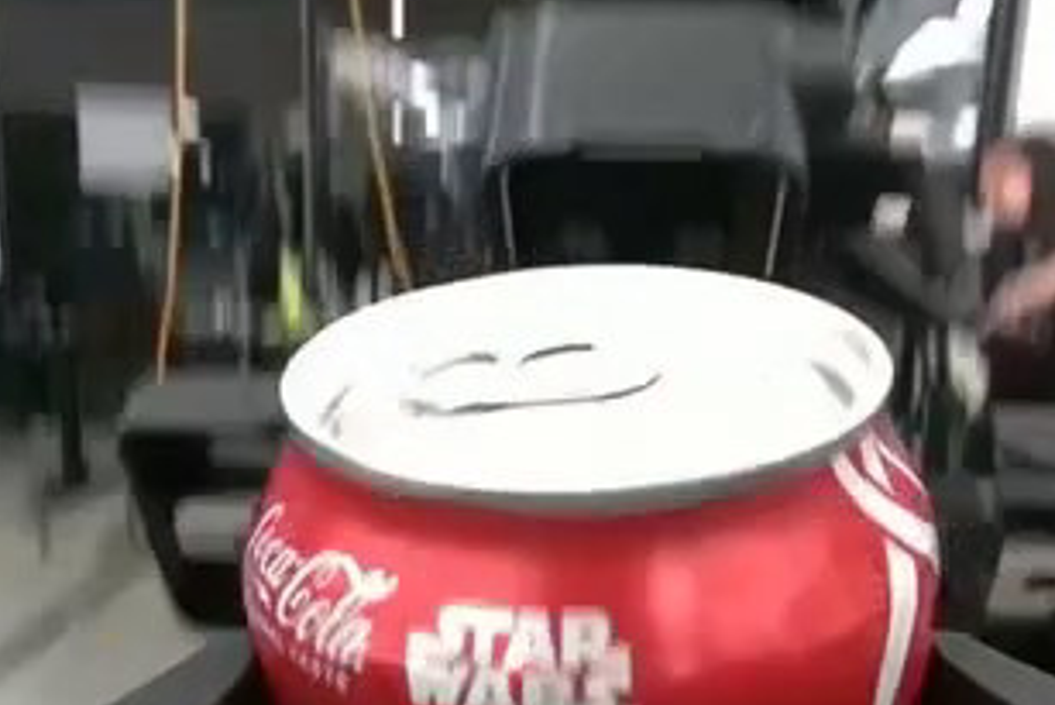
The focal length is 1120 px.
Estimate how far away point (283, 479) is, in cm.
9.4
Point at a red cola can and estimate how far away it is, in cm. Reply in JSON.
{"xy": [592, 572], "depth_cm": 7.8}
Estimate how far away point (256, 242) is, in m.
3.877
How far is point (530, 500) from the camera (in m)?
0.078
